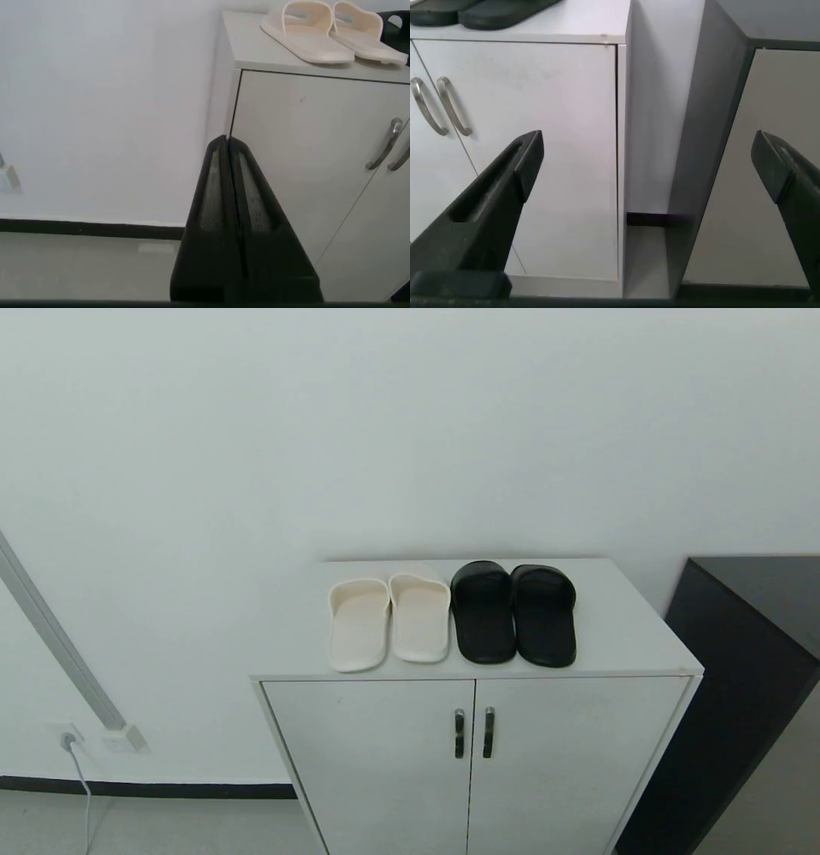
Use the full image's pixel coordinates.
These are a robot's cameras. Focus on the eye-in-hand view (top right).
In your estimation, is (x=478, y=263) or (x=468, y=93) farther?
(x=468, y=93)

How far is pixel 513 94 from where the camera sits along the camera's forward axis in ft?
1.526

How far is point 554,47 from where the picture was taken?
406 millimetres

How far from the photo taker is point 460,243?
68 mm

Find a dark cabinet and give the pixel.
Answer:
(718,128)

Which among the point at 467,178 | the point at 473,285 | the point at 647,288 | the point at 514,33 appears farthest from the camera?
the point at 647,288

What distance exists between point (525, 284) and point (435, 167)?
52.4 cm

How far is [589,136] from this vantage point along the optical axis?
20.27 inches

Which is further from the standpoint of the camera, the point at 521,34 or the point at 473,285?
the point at 521,34

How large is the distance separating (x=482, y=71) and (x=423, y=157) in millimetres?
289

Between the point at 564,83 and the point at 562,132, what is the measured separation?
0.104 m

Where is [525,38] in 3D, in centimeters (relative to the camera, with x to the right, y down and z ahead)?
(-12.5, -16.3, 39.8)

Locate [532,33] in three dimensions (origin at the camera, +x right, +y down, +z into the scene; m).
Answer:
(-0.114, -0.168, 0.393)

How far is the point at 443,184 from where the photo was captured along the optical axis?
0.673 metres

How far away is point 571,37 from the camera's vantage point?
0.394 metres

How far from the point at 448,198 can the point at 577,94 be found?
19.27 inches

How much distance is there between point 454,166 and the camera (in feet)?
2.030

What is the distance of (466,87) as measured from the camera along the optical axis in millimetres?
464
